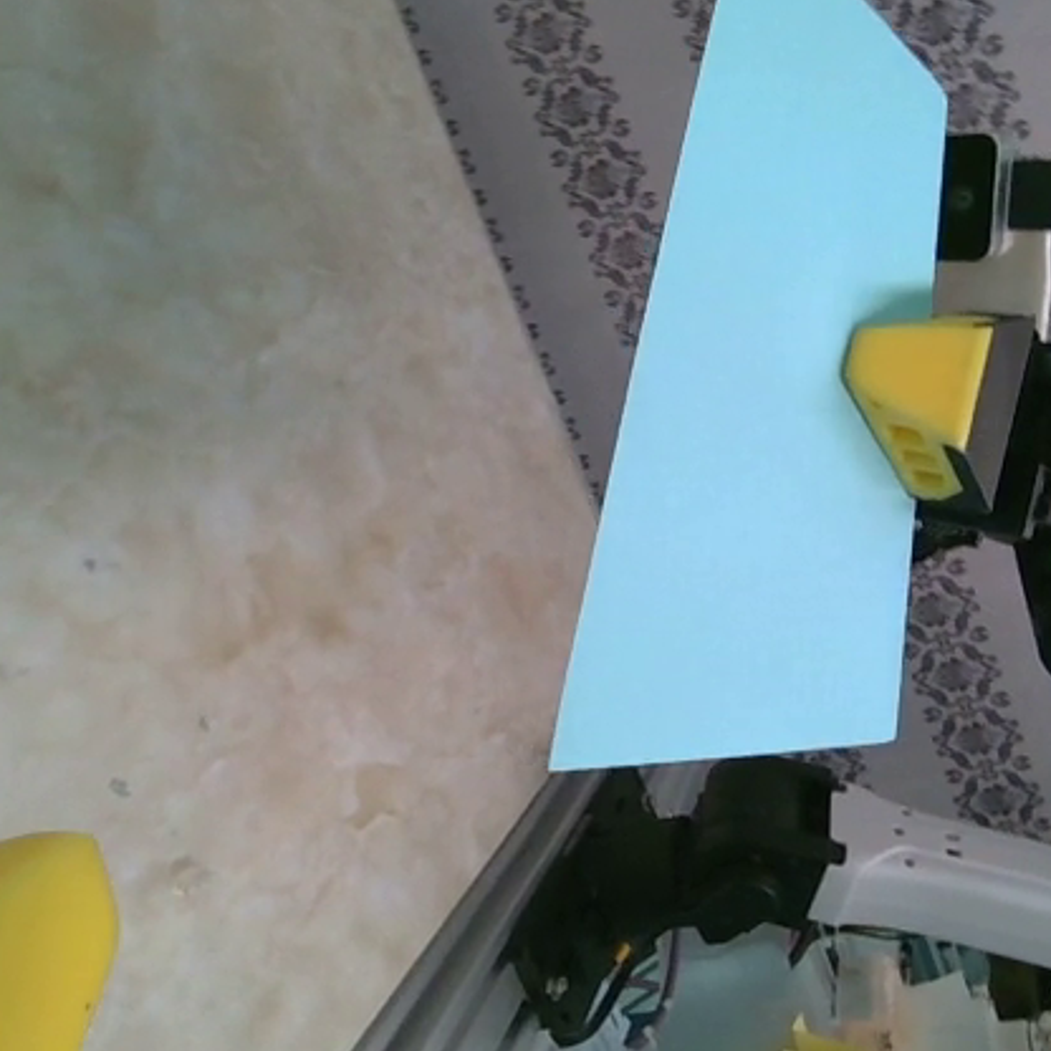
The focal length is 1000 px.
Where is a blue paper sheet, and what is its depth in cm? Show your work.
Location: (741, 630)
Opposite edges: (719, 757), (878, 19)
Span in the image = sqrt((878 - 719)^2 + (757 - 19)^2) = 755 px
Real span ≈ 18.3 cm
Distance = focal length * real span / span in the image = 1000 * 18.3 / 755 = 24.2 cm
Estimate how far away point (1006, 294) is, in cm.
30.5
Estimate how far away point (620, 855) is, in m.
0.559
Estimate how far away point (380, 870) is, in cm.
44.3
